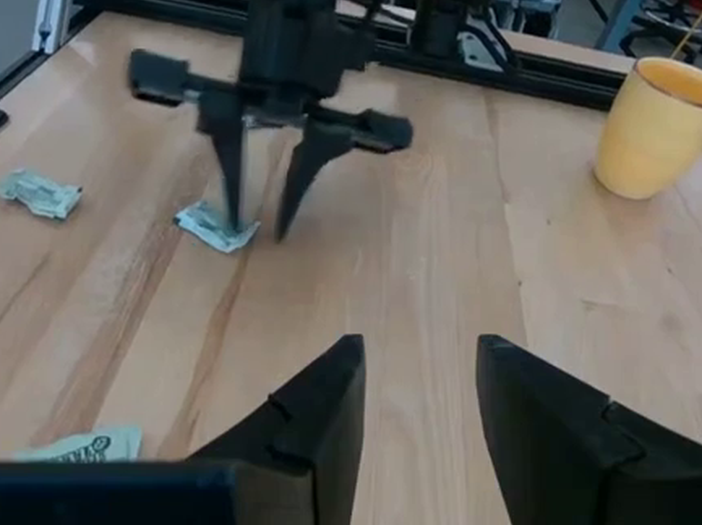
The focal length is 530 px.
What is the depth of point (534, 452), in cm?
7.7
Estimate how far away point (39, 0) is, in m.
0.49
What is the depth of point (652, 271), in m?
0.41
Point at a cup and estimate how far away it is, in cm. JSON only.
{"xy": [676, 102], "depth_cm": 40.4}
